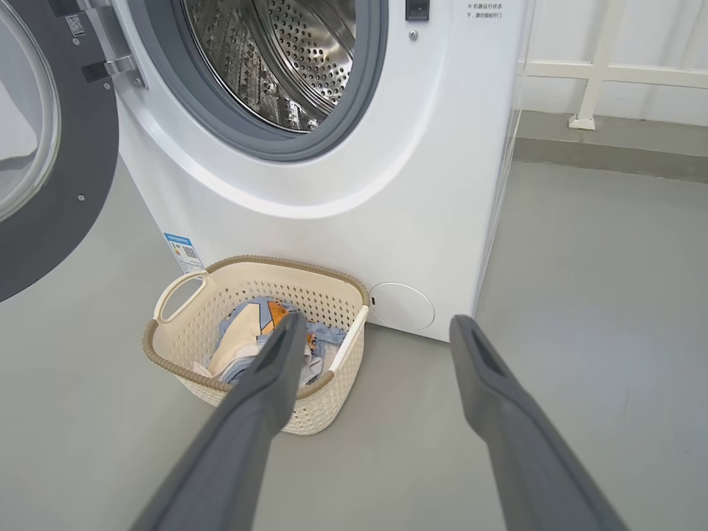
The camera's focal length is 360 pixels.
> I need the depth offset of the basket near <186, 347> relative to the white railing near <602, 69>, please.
My estimate is -360 mm.
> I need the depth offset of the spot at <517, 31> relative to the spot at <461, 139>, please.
My estimate is -71 mm.
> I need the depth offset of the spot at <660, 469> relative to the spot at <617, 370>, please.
My estimate is -103 mm.
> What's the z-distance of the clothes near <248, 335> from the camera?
About 506 mm.
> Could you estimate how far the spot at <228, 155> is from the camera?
511 mm from the camera.
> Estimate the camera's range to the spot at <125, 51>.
Roughly 456 mm from the viewpoint.
